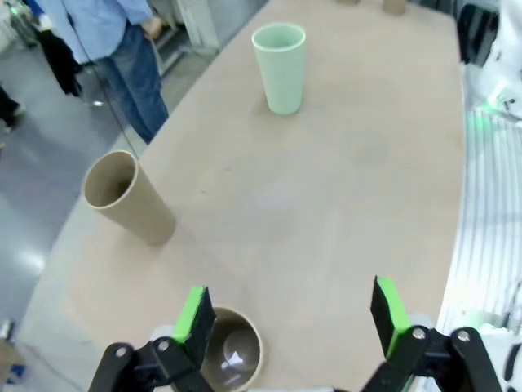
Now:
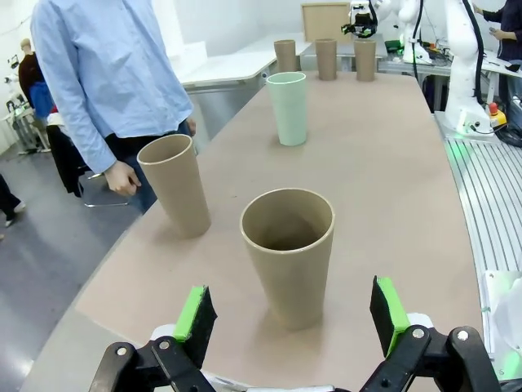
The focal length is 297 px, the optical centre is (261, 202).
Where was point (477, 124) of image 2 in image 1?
[512, 101]
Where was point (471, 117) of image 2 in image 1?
[508, 92]
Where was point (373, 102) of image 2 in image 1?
[397, 52]
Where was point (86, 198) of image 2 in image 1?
[84, 97]
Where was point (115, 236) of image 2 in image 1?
[113, 138]
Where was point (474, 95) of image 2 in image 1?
[517, 69]
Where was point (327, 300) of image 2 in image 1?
[276, 345]
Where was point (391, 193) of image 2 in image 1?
[381, 216]
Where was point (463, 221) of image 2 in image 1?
[447, 274]
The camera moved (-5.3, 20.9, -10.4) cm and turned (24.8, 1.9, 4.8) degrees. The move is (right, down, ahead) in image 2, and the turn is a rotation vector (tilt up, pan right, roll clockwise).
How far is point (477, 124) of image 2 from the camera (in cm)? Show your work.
Same point in image 1: (512, 101)
Lens distortion: too large to triangulate
Depth ≈ 86.1 cm
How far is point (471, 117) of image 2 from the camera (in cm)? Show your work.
Same point in image 1: (508, 92)
Lens distortion: too large to triangulate
Depth ≈ 85.5 cm
